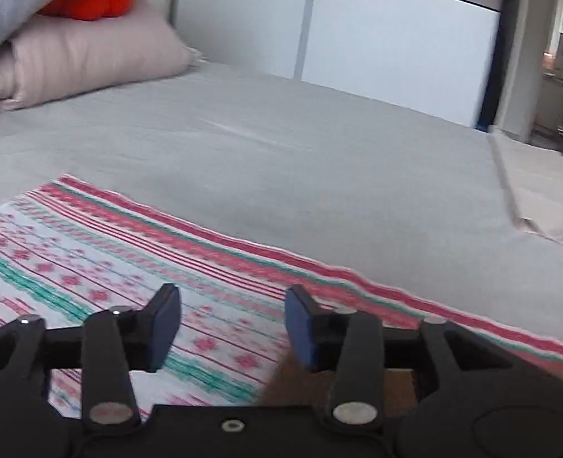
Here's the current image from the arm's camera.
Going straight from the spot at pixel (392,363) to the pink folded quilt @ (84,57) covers 28.6 inches.
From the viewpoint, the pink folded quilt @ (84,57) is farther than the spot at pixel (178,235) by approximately 11.2 inches.
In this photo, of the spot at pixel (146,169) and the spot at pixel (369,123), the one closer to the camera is the spot at pixel (146,169).
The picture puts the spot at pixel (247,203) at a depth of 16.5 inches.
